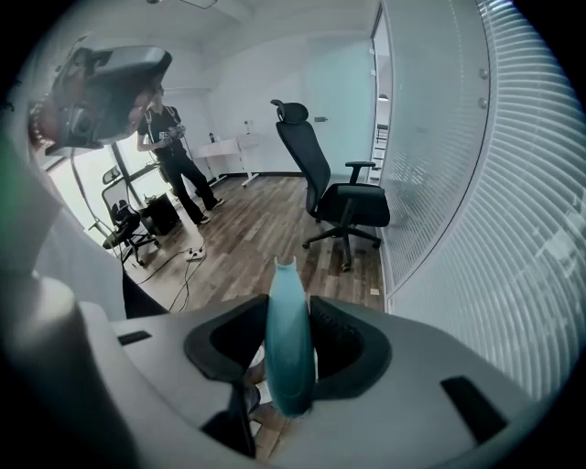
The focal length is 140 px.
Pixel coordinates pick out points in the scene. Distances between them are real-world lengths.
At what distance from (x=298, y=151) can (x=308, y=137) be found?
269 mm

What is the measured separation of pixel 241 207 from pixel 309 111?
1.938m

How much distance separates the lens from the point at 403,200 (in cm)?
80.3

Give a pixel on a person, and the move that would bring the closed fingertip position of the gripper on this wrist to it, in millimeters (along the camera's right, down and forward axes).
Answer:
(173, 156), offset (-1375, -917, 1097)

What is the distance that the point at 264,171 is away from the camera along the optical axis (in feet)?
9.557

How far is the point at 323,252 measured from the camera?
47.05 inches

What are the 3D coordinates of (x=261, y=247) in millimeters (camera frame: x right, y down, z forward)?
(-289, 180, 1317)

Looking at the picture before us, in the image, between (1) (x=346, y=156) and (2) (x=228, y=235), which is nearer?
(2) (x=228, y=235)

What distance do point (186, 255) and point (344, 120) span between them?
2896 mm

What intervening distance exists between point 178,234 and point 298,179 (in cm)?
232.0

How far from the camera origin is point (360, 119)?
1.691 m

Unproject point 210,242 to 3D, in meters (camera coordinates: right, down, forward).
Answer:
(-0.930, 0.148, 1.445)

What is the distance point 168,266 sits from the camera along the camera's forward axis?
1.187 m

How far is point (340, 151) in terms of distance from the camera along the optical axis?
2.137 m

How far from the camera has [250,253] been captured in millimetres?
1274

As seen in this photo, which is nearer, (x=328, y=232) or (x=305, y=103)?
(x=328, y=232)

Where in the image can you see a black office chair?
(335, 197)

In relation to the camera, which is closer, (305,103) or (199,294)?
(199,294)

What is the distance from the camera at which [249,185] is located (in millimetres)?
2695
